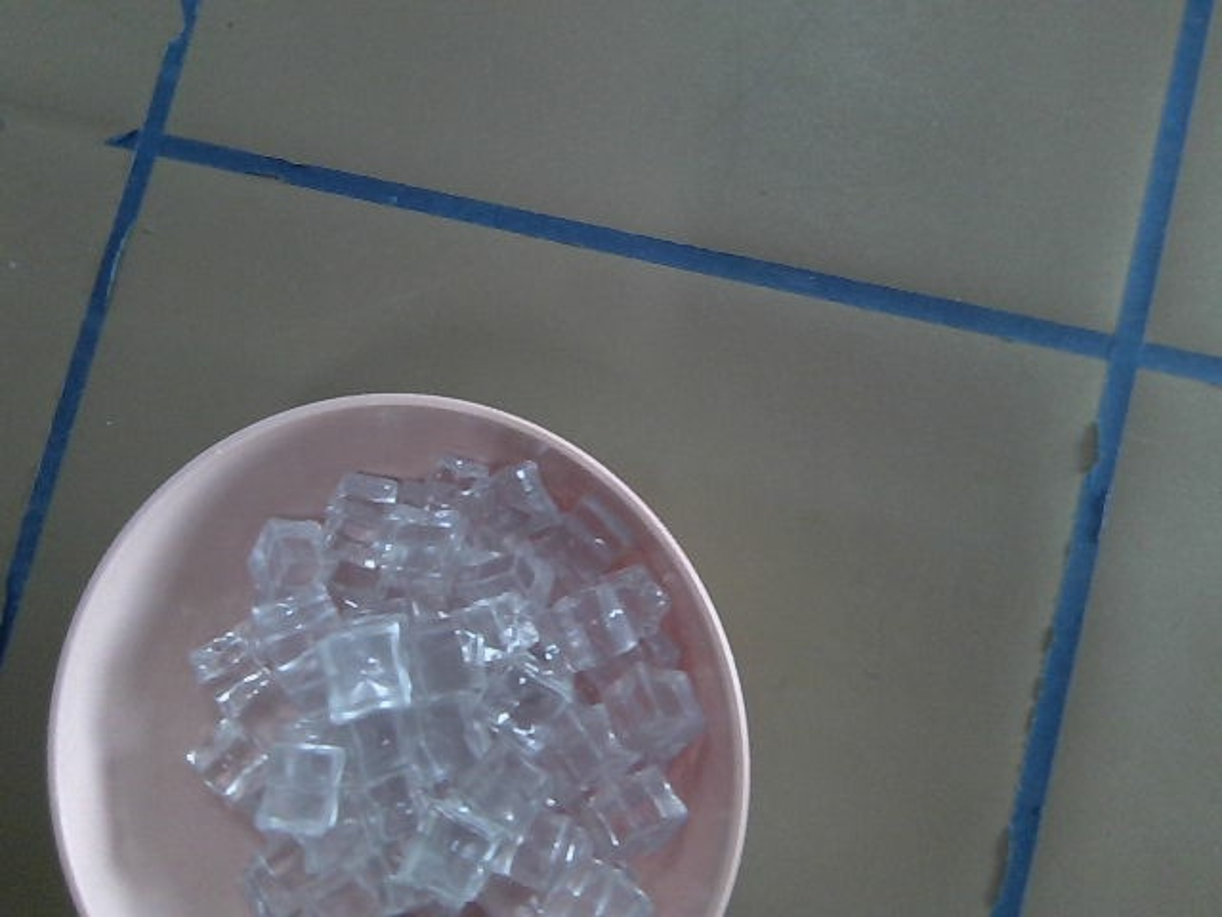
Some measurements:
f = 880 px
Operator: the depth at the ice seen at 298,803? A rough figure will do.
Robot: 28 cm.
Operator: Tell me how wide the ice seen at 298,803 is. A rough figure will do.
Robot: 2 cm.
